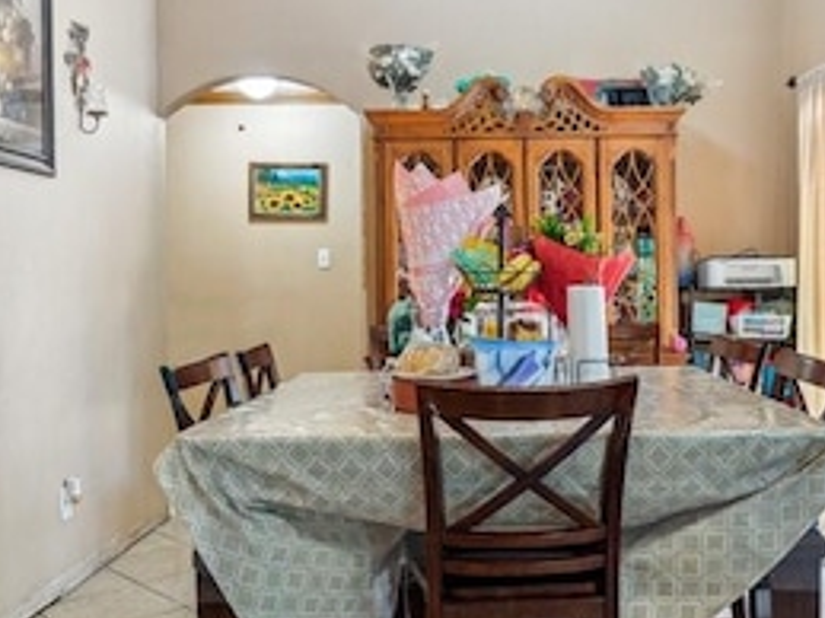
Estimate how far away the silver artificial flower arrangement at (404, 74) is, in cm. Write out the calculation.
Edges: (366, 63), (433, 63)
True span ~ 29.4 cm
Span in pixels = 433 - 366 = 67 px
Focal length ~ 890 px
Depth = focal length * true span / span in pixels = 890 * 29.4 / 67 = 390.5 cm
